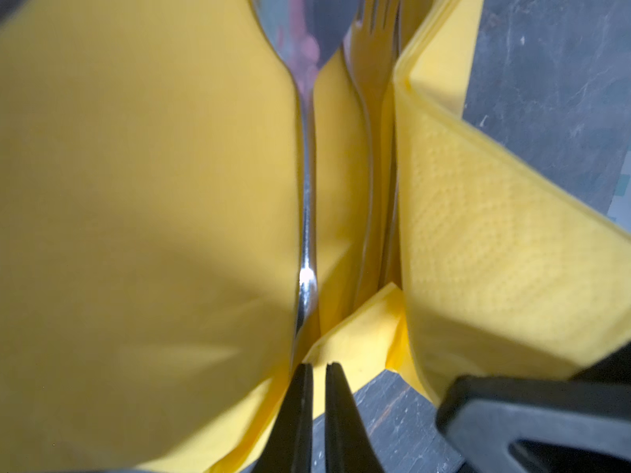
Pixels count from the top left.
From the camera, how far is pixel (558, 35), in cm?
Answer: 15.9 cm
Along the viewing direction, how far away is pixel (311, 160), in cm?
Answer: 8.5 cm
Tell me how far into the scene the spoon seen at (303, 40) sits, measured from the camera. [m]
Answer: 0.072 m
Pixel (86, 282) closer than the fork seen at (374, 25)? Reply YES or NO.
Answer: YES
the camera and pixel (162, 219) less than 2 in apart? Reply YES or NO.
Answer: NO
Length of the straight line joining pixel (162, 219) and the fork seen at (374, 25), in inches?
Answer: 3.4 in
